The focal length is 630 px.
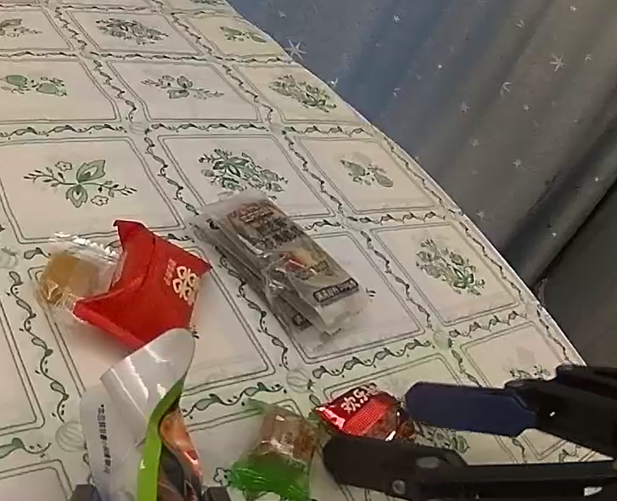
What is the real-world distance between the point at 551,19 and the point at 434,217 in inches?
30.98

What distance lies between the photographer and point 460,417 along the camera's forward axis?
0.802 feet

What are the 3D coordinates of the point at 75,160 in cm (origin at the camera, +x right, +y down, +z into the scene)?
(-11.7, -4.9, 30.8)

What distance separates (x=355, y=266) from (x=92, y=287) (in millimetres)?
154

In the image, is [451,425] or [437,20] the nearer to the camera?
[451,425]

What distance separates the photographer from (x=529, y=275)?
1333 millimetres

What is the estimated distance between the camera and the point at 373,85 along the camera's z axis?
1.042m

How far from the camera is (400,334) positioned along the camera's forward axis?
321 mm

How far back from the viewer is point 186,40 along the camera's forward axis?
470 mm

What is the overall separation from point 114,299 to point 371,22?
801mm

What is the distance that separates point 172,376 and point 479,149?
1.104 metres

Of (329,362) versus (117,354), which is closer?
(117,354)

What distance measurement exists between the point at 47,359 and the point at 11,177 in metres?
0.109

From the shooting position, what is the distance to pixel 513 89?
1.095 m

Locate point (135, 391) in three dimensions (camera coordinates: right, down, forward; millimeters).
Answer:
(-39, 32, 139)

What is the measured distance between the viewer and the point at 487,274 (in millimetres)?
408

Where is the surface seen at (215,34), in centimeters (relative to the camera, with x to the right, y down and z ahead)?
(-6.8, -17.9, 50.0)

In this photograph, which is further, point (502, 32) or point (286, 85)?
point (502, 32)

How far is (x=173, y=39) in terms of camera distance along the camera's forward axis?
0.462 m

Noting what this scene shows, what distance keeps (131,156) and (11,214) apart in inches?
3.38

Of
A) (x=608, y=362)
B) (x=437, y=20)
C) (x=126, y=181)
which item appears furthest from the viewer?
(x=608, y=362)

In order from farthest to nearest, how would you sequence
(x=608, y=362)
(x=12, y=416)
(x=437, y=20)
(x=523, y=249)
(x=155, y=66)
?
(x=523, y=249)
(x=608, y=362)
(x=437, y=20)
(x=155, y=66)
(x=12, y=416)

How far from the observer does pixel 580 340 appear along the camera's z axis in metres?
1.191
